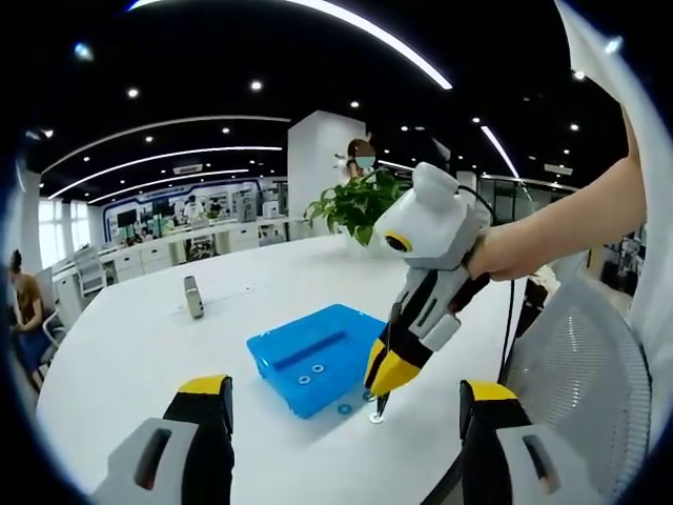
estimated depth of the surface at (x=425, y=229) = 15.8 centimeters
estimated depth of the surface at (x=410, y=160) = 416.9 centimeters
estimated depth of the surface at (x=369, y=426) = 19.2 centimeters
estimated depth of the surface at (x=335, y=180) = 289.9 centimeters
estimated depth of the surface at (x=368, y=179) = 76.1 centimeters
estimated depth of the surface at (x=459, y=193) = 15.9 centimeters
